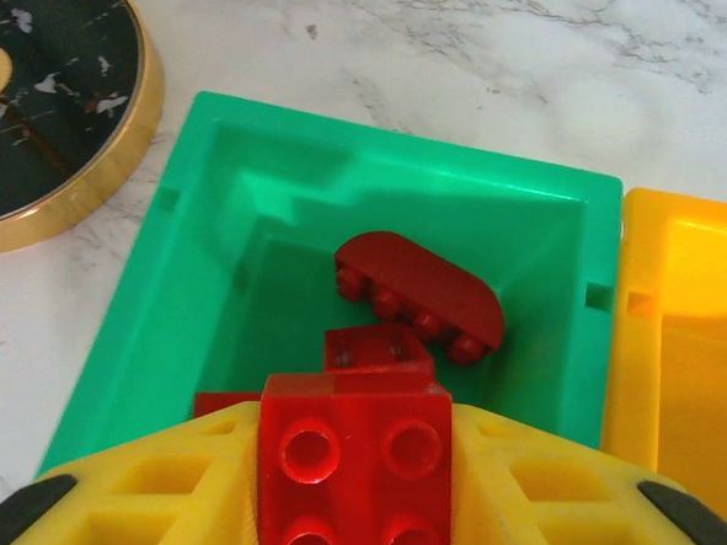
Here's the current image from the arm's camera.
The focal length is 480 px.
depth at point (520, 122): 22.7 cm
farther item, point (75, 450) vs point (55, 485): point (75, 450)
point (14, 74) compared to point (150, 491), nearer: point (150, 491)
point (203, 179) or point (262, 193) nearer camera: point (203, 179)
